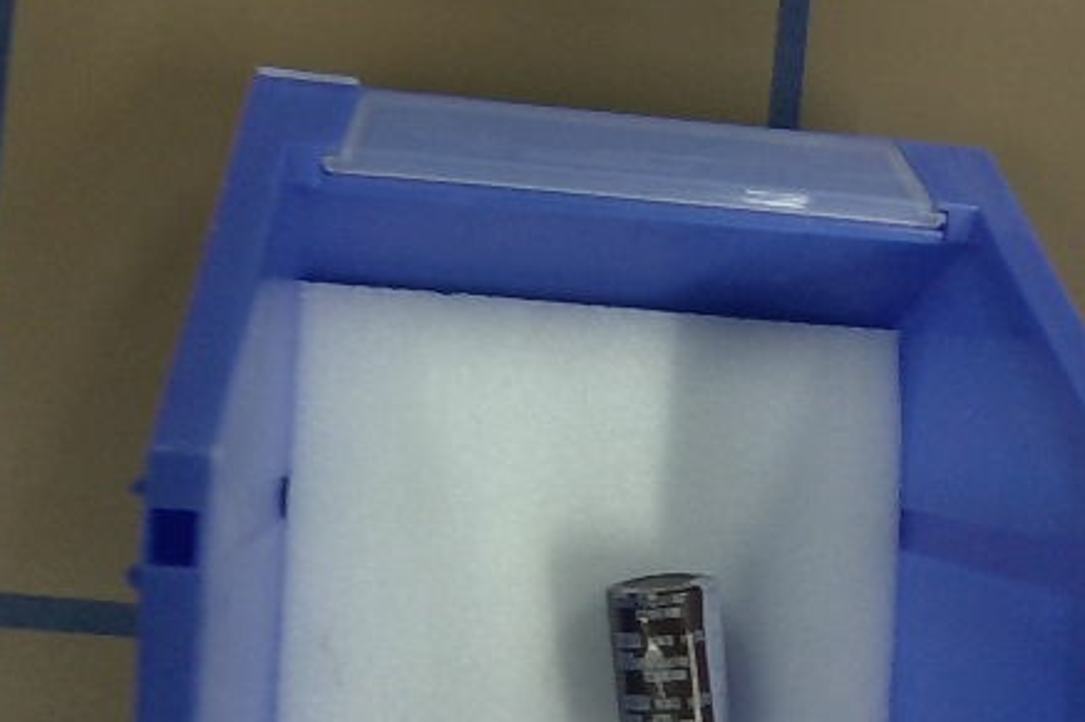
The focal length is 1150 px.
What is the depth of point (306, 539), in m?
0.316
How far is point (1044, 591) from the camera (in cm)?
26.7
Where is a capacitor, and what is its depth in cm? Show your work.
Location: (666, 646)
Opposite edges: (617, 685), (723, 676)
Span in pixels = √((723 − 617)² + (685 − 676)²) = 106 px
Actual span ≈ 2.9 cm
Depth = focal length × actual span / span in pixels = 1150 × 2.9 / 106 = 31.5 cm
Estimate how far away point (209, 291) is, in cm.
23.7
